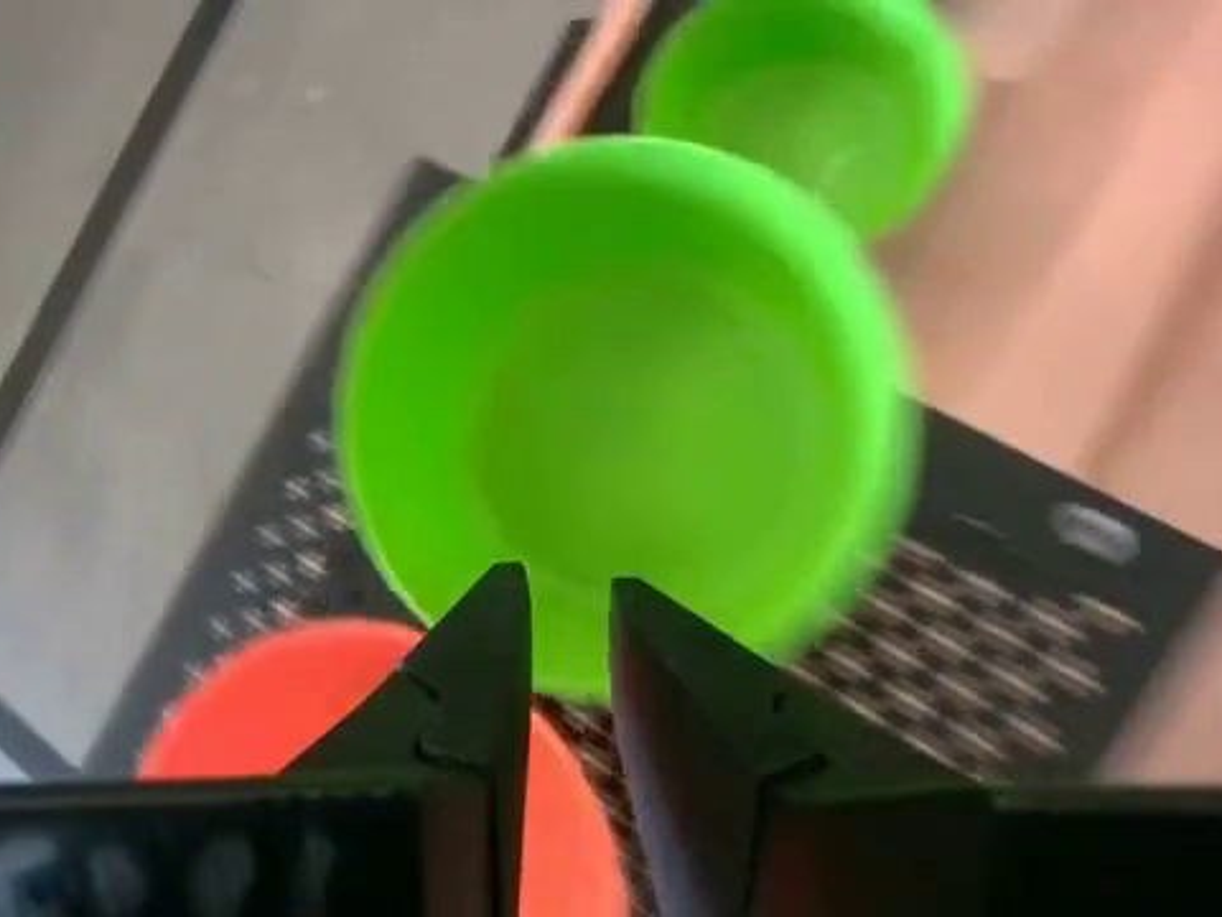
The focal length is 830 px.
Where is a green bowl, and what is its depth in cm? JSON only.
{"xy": [627, 416], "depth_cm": 21.1}
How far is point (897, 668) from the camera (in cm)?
19.5
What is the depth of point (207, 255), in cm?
144.7
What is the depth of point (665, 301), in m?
0.204
